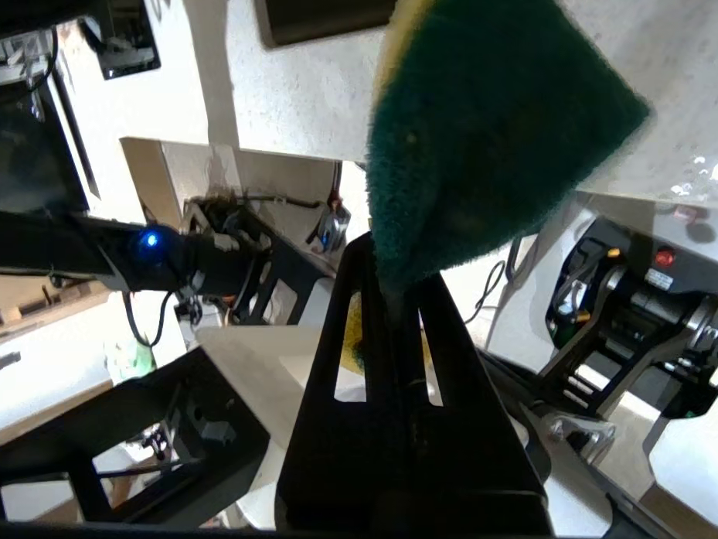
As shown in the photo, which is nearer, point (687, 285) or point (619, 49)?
point (619, 49)

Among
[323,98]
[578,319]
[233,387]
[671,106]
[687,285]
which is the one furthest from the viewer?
[578,319]

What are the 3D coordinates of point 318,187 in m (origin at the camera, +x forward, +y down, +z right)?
(2.142, -0.355, -0.181)

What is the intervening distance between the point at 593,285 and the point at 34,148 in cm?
135.6

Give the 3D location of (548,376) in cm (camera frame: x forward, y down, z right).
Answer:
(89.4, 19.0, 33.6)

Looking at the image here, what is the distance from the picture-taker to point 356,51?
37.5 centimetres

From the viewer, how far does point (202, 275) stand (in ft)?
1.999

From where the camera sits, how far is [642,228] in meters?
0.871

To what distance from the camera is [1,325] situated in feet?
9.758

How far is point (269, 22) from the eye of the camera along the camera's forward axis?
0.475m

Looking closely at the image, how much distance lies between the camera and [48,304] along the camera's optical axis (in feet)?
10.227

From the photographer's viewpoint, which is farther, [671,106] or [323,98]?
[323,98]

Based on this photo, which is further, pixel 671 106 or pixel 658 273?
pixel 658 273

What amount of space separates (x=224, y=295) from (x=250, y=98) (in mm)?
258

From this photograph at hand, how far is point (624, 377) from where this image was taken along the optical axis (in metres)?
0.856

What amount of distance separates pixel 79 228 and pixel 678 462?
3.583 ft

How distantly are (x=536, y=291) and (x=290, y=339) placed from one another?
832 mm

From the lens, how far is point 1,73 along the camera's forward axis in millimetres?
1070

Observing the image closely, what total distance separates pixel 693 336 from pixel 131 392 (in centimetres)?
96.3

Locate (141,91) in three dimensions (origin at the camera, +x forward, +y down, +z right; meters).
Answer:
(0.805, -0.295, -0.362)

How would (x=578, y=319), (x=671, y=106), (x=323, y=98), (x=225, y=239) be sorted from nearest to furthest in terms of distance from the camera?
(x=671, y=106) → (x=323, y=98) → (x=225, y=239) → (x=578, y=319)

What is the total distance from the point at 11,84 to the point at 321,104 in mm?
1080

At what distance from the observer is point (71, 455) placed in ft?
0.930
